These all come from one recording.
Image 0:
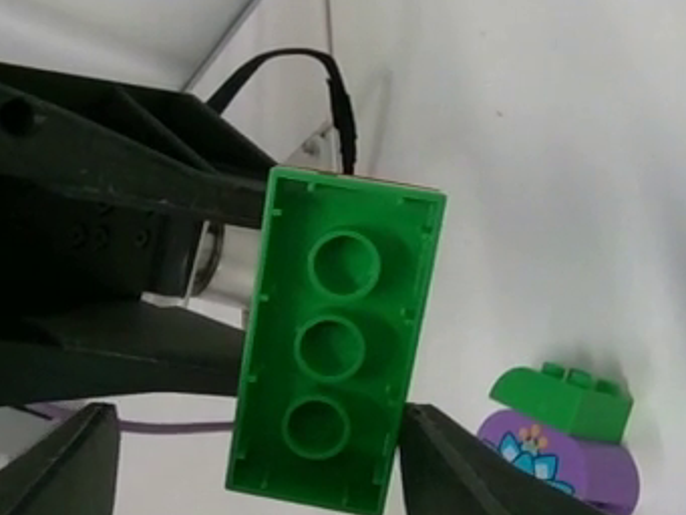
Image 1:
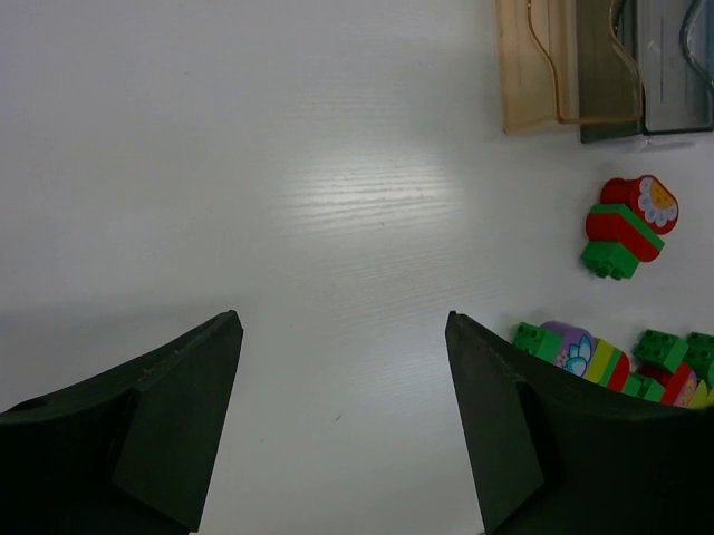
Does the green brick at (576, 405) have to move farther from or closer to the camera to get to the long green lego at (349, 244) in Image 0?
closer
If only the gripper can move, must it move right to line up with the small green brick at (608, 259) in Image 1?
Yep.
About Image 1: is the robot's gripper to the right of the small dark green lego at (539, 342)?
Nope.
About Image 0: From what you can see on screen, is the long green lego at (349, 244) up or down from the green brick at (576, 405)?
up
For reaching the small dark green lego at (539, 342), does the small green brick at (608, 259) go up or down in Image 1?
down
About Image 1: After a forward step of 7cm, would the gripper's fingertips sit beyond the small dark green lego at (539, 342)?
Nope.
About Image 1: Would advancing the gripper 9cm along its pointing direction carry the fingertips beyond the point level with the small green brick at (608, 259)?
Nope.
